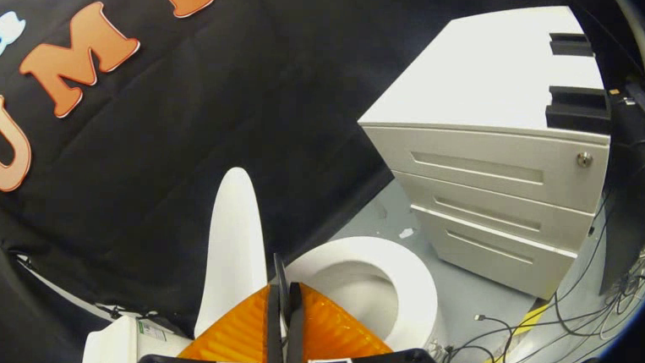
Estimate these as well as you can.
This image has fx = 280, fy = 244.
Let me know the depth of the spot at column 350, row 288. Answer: 578 mm
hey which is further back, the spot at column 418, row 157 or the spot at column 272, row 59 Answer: the spot at column 272, row 59
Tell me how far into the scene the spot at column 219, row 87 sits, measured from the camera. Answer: 890 mm
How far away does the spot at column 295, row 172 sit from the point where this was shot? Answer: 1167 mm
